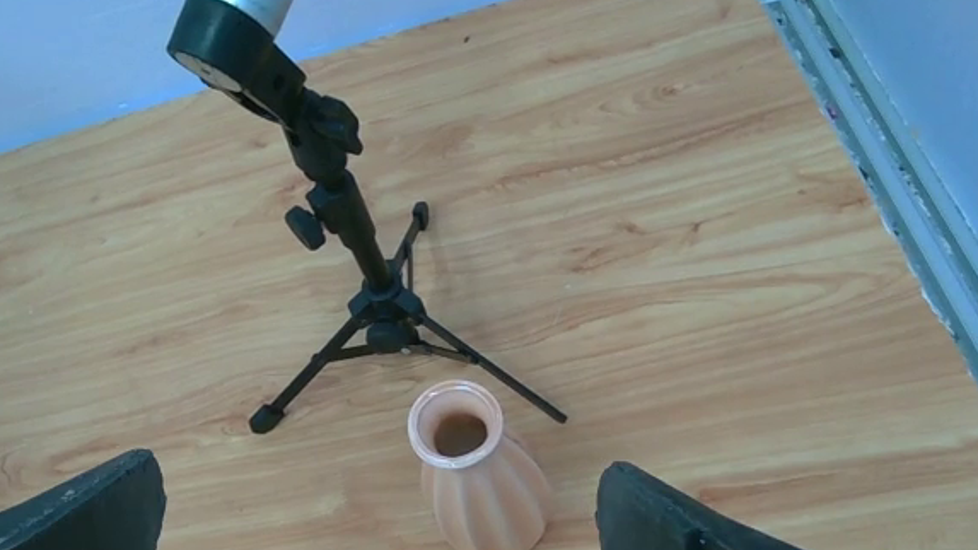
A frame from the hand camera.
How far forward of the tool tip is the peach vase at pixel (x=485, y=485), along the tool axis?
81 mm from the fingertips.
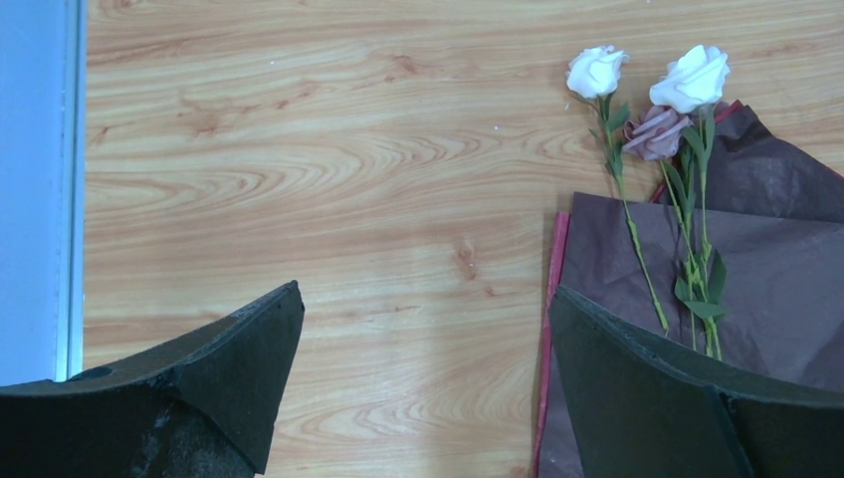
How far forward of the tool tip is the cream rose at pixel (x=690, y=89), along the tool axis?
193 mm from the fingertips.
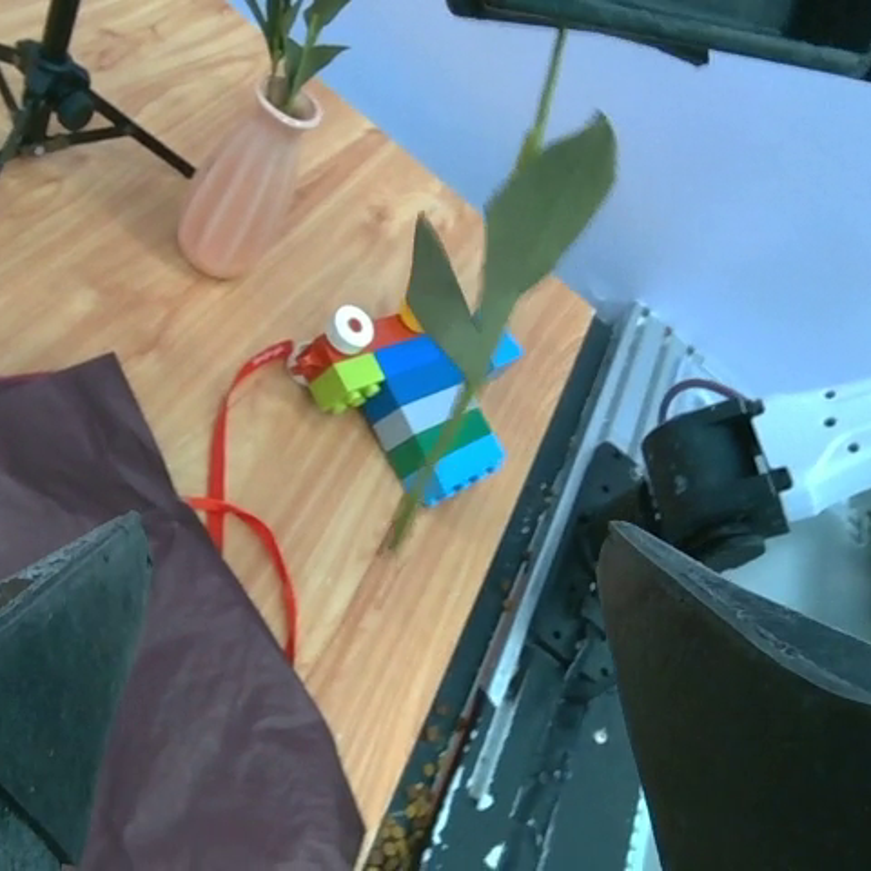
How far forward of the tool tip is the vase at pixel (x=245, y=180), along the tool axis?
315 mm from the fingertips.
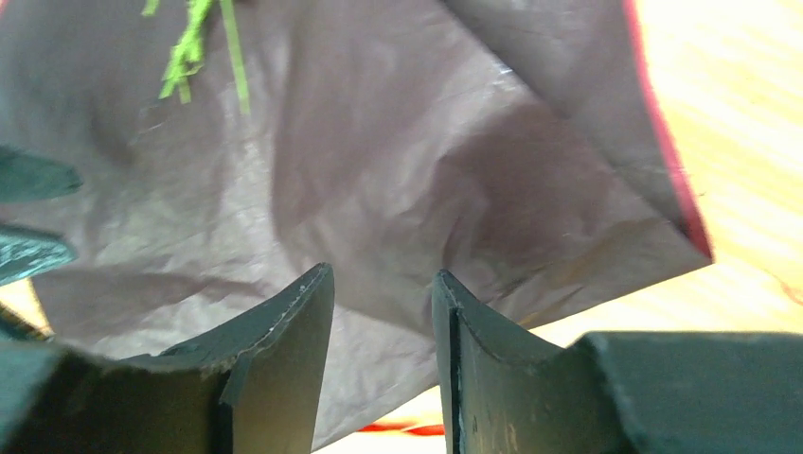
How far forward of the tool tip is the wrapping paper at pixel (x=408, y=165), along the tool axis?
55 mm from the fingertips.
